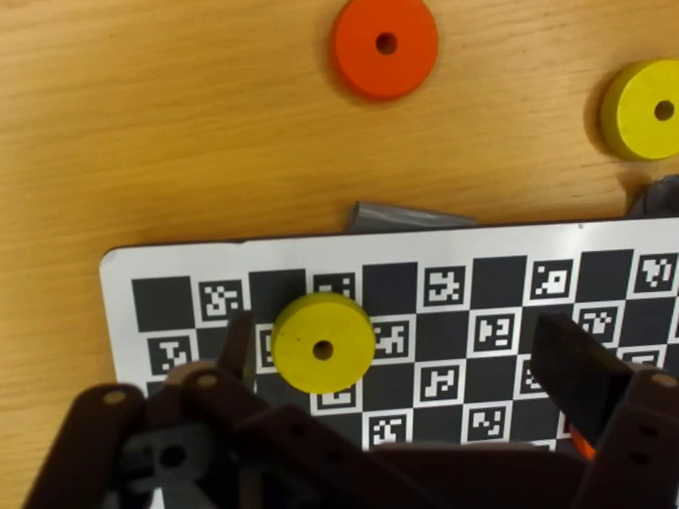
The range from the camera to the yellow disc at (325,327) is 0.178 meters.
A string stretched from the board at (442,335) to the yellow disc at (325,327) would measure 0.047 meters.
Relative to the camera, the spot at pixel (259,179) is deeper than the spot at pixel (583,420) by 0.054 meters.
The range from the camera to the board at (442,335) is 0.197 meters.
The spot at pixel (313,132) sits 0.190 meters from the camera.
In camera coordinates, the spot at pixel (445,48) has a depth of 0.191 meters.
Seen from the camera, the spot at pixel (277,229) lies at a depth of 0.197 meters.
